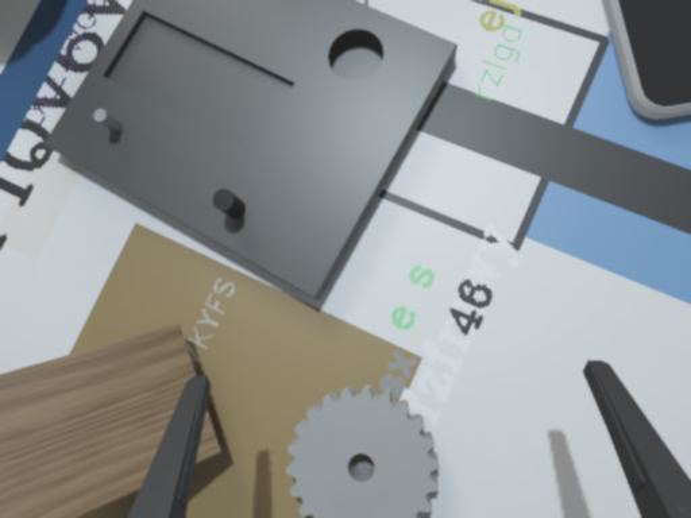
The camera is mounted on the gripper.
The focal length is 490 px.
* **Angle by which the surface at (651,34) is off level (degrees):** 0°
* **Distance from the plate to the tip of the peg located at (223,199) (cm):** 1.4 centimeters
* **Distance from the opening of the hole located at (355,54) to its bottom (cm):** 0.9 centimeters
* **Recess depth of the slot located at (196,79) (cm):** 0.3 centimeters
